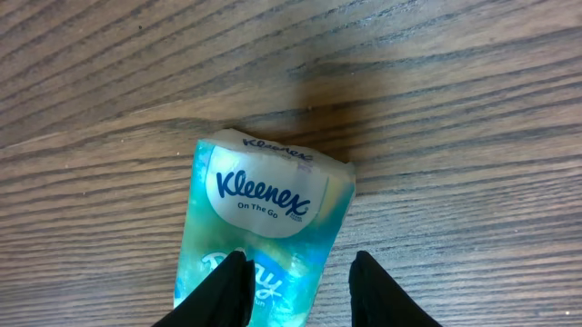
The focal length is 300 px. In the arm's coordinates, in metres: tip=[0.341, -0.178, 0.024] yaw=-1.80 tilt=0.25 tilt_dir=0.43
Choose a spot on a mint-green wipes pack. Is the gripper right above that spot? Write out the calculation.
Mint-green wipes pack: at (274, 190)
Going straight down, the gripper lands at: (289, 267)
Error right in the picture ~ -0.006 m
Error up in the picture ~ 0.024 m
Picture right, in the arm's axes = (cos(yaw), sin(yaw)) = (cos(-1.80), sin(-1.80)) = (-0.227, -0.974)
Picture up, in the arm's axes = (-sin(yaw), cos(yaw)) = (0.974, -0.227)
Move = error right * picture right + error up * picture up = -0.006 * (-0.227, -0.974) + 0.024 * (0.974, -0.227) = (0.025, 0.000) m
New position = tip + move = (0.341, -0.178) + (0.025, 0.000) = (0.366, -0.178) m
Length of the move = sqrt(0.025**2 + 0.000**2) = 0.025 m
Lined up (within 0.02 m)? 0.025 >= 0.02, so no
